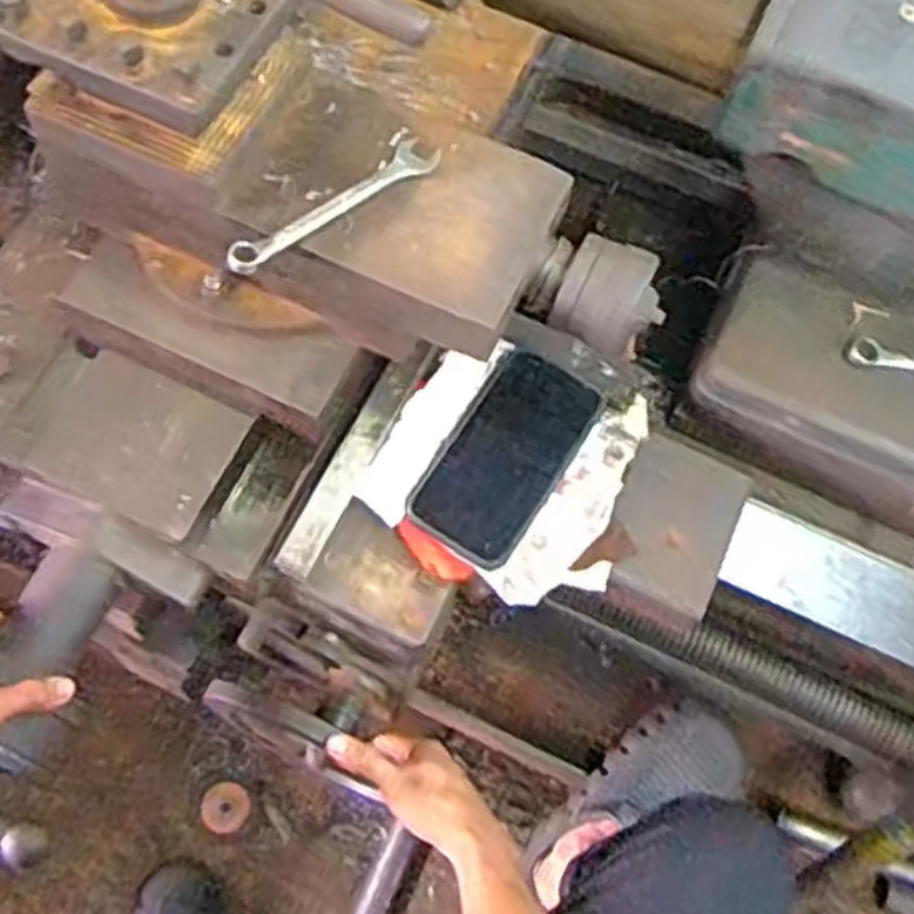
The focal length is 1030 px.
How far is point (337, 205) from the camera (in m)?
0.66
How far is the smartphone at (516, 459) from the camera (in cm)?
73.6
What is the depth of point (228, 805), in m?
1.48
